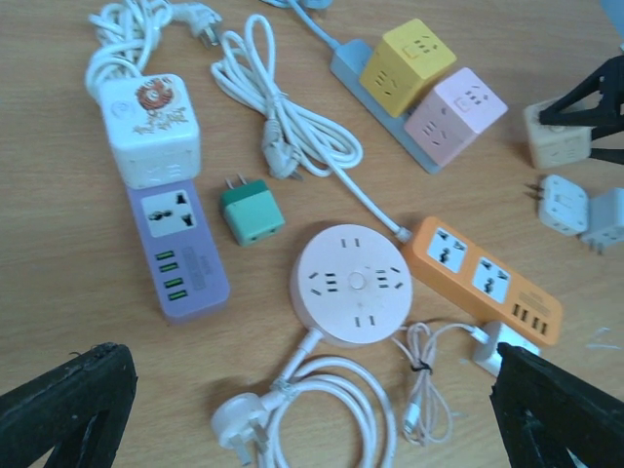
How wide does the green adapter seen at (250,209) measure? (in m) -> 0.045
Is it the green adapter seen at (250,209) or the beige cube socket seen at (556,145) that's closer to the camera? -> green adapter
